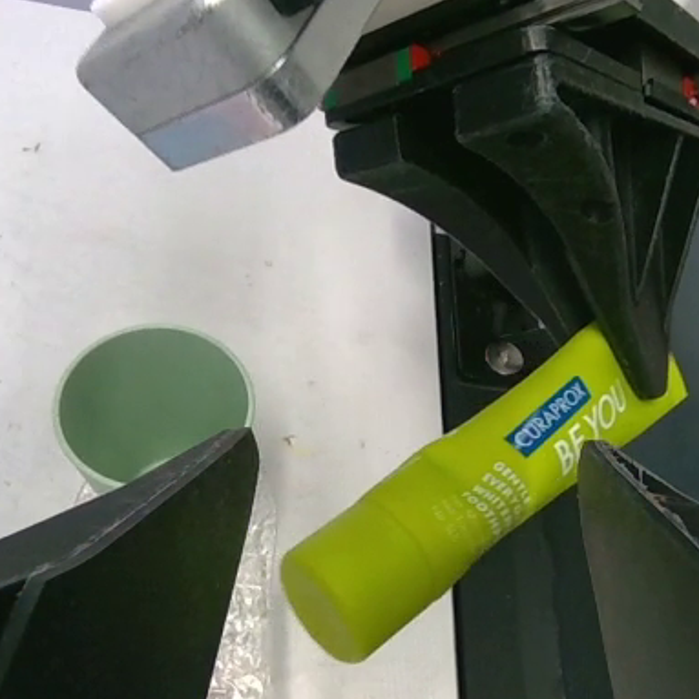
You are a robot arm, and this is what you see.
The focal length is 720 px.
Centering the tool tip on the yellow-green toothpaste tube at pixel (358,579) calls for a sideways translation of 1.1 cm left.
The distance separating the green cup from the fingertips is 26.5 cm.
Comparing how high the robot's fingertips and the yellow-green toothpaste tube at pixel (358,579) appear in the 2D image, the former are higher.
